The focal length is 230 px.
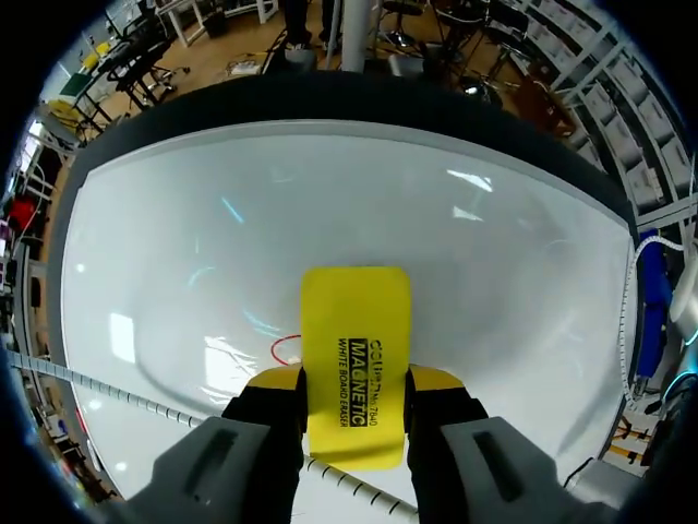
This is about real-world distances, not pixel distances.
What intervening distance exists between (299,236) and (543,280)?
183 mm

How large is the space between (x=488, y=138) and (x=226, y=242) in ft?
0.718

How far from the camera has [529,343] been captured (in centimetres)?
12.8

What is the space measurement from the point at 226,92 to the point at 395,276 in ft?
0.737

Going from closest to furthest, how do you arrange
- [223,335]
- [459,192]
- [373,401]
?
[373,401], [223,335], [459,192]

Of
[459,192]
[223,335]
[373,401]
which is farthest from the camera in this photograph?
[459,192]

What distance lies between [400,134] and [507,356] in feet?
0.572

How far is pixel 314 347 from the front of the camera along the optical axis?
102 millimetres

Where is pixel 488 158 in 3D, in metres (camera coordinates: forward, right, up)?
(0.146, 0.106, 0.086)

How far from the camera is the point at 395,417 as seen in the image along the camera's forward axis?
0.097 m

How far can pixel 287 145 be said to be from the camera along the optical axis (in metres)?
0.137

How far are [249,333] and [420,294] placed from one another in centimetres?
10.2

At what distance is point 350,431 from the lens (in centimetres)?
9.5

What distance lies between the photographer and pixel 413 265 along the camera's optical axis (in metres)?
0.131

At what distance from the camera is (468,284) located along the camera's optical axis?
0.430ft

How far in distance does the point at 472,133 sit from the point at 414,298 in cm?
14.7

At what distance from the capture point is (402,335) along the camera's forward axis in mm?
104

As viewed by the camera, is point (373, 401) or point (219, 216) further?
point (219, 216)

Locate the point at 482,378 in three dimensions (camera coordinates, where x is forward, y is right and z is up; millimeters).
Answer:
(123, 85, -74)

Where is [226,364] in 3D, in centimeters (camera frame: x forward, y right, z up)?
(11.6, -7.8, -5.9)

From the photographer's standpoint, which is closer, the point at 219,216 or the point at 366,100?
the point at 219,216

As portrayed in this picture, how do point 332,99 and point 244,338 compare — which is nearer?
point 244,338

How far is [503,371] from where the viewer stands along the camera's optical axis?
12.5 cm
